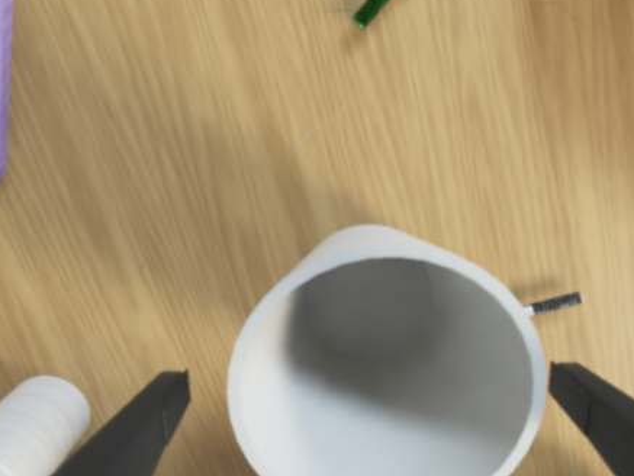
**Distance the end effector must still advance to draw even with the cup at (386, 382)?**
~3.1 centimeters

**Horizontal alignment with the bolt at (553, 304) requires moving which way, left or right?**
Right

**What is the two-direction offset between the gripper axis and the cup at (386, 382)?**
Right: 0.8 centimeters; down: 1.6 centimeters

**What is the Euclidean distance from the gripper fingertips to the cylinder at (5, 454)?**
~11.4 centimeters

